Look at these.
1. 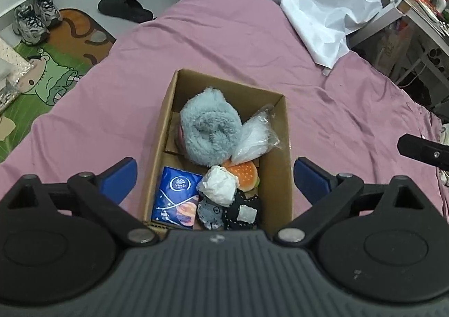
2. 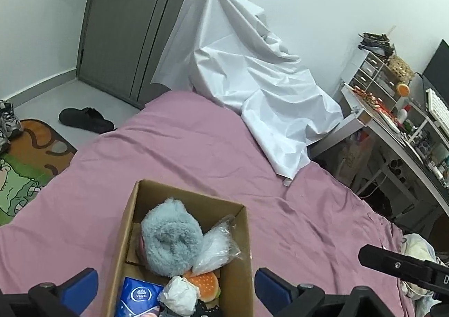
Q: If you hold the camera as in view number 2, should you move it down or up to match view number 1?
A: Down
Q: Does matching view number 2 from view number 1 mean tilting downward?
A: No
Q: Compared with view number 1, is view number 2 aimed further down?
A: No
